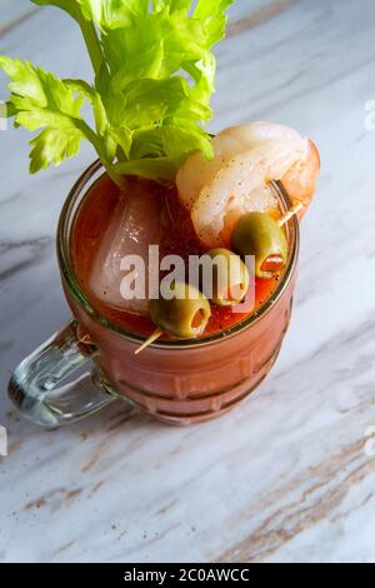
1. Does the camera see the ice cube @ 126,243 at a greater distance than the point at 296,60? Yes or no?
No
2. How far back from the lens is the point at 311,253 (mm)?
The depth is 608 mm.
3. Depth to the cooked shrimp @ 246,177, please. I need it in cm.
Close to 47.8 cm.
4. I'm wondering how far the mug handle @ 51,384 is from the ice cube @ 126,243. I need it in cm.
Looks like 7.9 cm.
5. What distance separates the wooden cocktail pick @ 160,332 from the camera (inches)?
About 18.5 in.
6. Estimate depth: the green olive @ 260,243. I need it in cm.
Depth: 46.2 cm.
